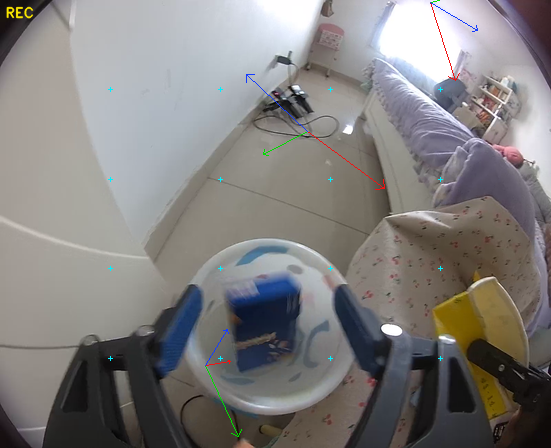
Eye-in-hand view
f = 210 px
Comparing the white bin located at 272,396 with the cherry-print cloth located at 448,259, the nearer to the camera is the white bin.
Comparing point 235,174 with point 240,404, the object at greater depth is point 235,174.
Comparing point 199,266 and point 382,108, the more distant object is point 382,108.
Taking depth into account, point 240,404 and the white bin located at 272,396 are 4.2 cm apart.
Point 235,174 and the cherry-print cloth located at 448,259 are 72.2 cm apart.
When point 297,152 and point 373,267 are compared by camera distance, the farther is point 297,152.
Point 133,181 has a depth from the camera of 34.9 cm.
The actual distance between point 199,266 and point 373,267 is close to 44.2 cm.
